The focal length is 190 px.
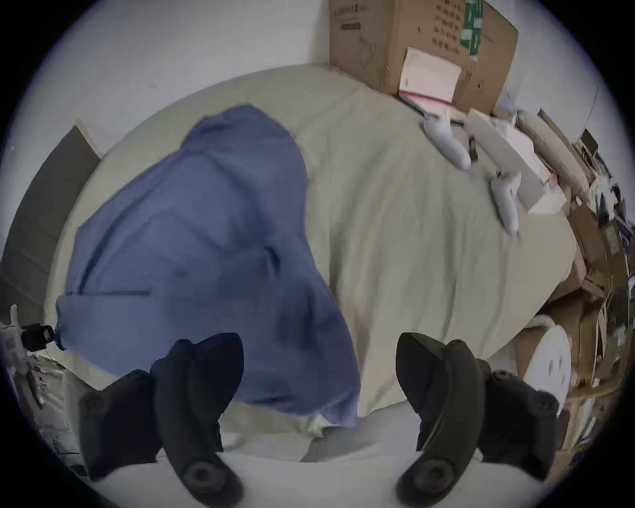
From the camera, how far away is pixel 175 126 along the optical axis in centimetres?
23.1

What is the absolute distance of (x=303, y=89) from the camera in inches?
10.00

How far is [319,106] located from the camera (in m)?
0.219

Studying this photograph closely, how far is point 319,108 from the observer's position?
217 mm

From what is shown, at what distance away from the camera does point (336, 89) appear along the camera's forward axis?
0.831ft

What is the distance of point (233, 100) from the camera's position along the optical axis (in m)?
0.253

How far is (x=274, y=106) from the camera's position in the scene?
0.738 ft

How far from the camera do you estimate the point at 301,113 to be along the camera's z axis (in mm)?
210

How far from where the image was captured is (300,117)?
0.209 metres
